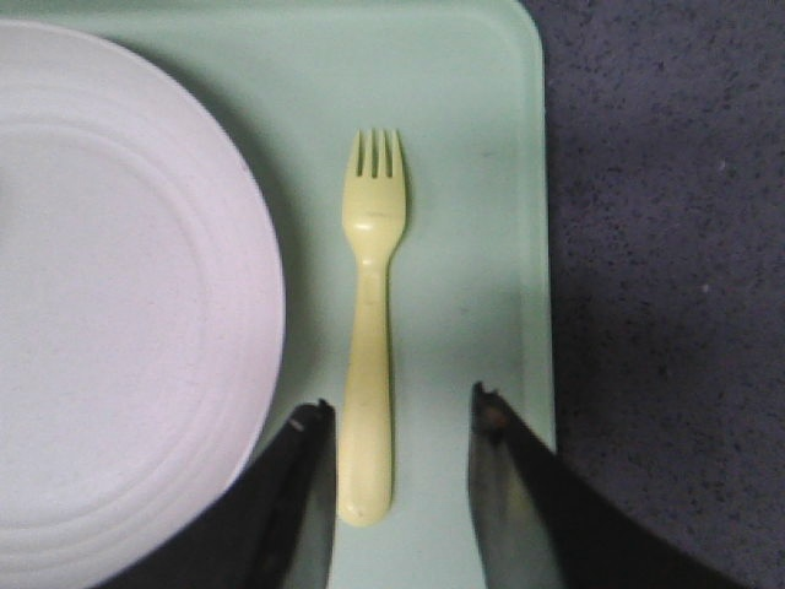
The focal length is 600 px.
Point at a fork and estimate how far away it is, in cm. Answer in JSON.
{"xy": [374, 187], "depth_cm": 24.3}
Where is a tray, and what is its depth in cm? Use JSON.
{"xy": [298, 74], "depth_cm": 25.4}
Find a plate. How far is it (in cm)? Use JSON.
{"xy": [142, 281], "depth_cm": 24.3}
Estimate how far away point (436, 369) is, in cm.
23.9
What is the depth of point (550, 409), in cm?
23.0
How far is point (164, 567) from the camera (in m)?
0.065
